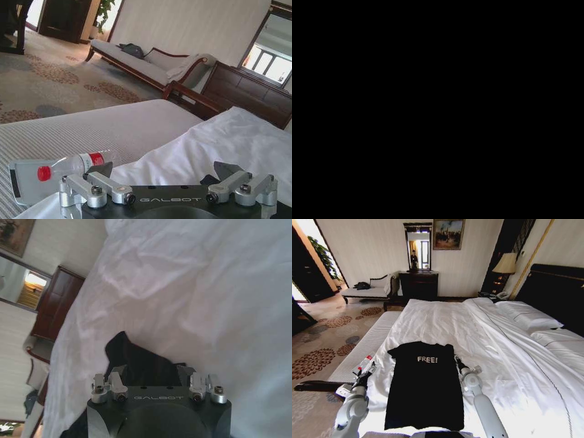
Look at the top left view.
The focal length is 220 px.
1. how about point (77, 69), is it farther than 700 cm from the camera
no
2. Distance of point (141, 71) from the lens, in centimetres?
approximately 313 cm
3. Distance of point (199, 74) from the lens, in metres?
approximately 3.03 m
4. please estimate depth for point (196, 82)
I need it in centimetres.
approximately 316 cm
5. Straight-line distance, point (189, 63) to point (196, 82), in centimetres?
approximately 35 cm
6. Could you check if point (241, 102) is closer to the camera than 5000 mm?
yes
